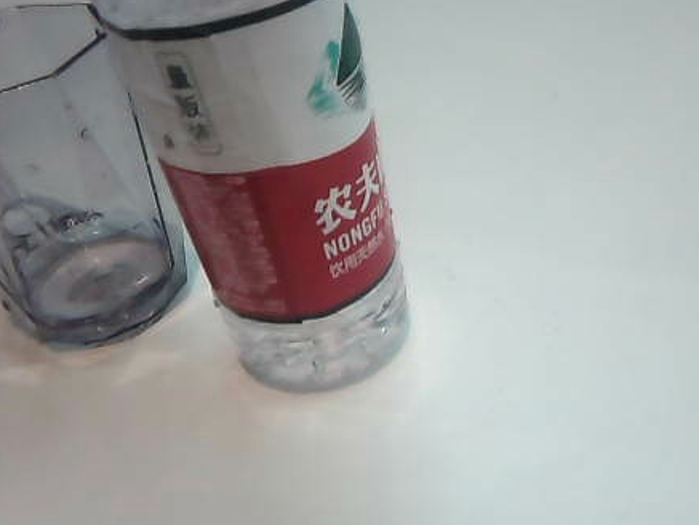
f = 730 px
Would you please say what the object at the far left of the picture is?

A clear, see-through cup

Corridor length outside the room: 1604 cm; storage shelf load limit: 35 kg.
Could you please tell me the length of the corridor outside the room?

The corridor outside the room is 1604 cm long.

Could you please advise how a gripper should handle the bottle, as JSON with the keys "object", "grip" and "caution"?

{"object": "bottle", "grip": "close gently around the sides of the body and keep it upright", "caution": "avoid squeezing hard, as the sides may give way"}

Using depth, how far is the table near 647,314 from the spot near 32,170, in inches? Number only.

8.0

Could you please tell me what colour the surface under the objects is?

The surface is white.

